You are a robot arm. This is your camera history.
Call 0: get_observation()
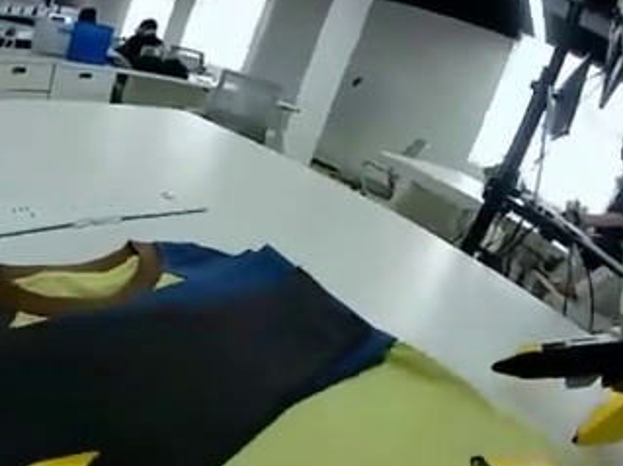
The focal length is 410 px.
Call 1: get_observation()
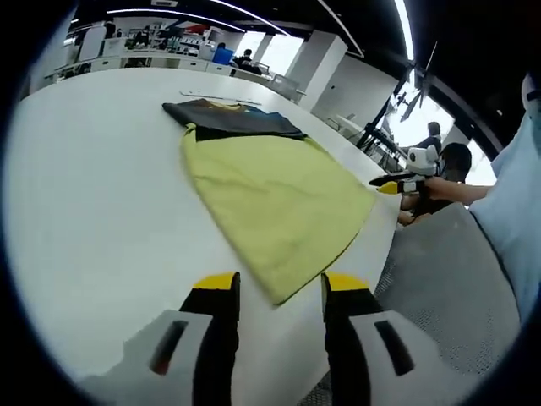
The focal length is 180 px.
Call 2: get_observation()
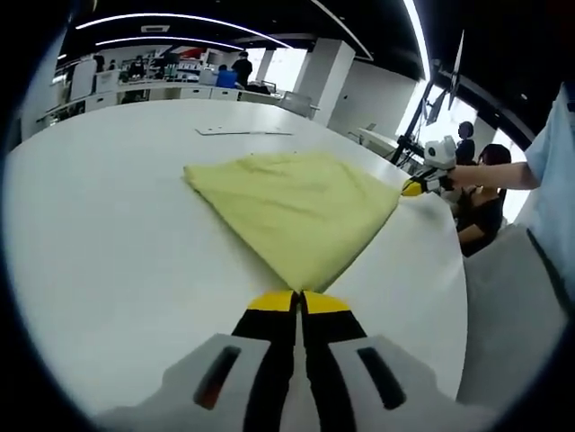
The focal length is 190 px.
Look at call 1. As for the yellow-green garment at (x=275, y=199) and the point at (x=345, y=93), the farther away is the point at (x=345, y=93).
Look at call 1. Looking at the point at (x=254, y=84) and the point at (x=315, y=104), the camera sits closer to the point at (x=254, y=84).
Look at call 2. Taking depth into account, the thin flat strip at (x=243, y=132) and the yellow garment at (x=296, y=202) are 0.293 m apart.
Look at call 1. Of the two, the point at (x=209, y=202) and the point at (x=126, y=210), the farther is the point at (x=209, y=202).
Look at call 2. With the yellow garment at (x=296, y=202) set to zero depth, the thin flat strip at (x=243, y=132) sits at 0.194 m.
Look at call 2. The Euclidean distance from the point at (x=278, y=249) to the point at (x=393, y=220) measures 0.228 m.
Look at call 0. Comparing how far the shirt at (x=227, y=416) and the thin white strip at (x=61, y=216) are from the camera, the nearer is the shirt.
